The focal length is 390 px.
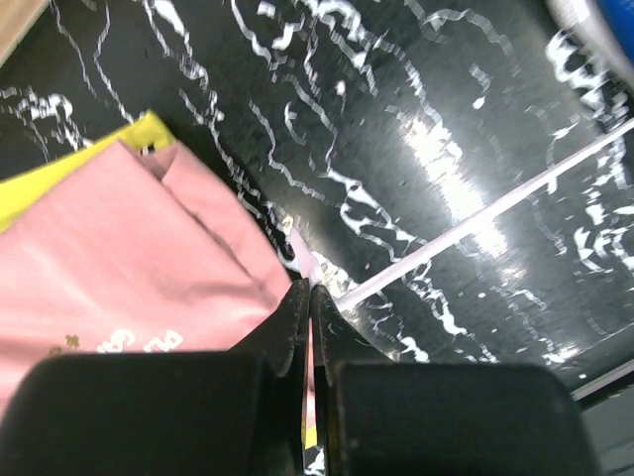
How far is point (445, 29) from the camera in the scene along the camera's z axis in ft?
0.792

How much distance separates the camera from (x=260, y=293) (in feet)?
0.805

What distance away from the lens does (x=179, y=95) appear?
261mm

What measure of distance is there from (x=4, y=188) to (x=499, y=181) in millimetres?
351

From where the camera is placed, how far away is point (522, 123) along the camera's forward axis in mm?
251

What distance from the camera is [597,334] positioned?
281 mm

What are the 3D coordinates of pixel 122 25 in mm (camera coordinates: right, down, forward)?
(-130, -143, 253)

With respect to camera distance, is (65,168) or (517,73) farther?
(65,168)

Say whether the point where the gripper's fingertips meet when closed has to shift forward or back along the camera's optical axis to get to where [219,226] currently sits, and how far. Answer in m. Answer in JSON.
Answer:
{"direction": "forward", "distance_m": 0.087}

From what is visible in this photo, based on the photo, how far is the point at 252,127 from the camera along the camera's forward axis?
0.263 metres

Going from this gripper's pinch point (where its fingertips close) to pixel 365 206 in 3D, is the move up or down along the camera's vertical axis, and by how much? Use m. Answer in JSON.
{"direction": "up", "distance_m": 0.044}

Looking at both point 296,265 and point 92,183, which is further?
point 296,265

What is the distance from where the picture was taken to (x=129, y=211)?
0.225m

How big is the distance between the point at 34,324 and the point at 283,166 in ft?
0.649

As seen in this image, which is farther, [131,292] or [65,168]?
[65,168]

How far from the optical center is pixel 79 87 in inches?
10.38

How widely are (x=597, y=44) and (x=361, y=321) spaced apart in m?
0.229

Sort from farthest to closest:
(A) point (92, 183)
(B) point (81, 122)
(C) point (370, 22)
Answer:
(B) point (81, 122)
(C) point (370, 22)
(A) point (92, 183)

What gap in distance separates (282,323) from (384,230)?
18.5cm

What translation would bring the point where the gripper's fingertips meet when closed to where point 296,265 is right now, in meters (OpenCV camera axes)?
(-0.014, -0.002, 0.135)

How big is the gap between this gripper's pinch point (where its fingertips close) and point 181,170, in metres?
0.121

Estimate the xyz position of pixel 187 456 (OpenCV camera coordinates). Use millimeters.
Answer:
(-10, 16, 29)

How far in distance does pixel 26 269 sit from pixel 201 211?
0.387ft

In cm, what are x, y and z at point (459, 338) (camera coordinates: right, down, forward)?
(10.6, 7.3, 28.9)

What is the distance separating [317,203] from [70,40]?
199 mm

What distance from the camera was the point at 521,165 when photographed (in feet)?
0.844

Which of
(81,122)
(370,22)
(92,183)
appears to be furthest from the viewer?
(81,122)
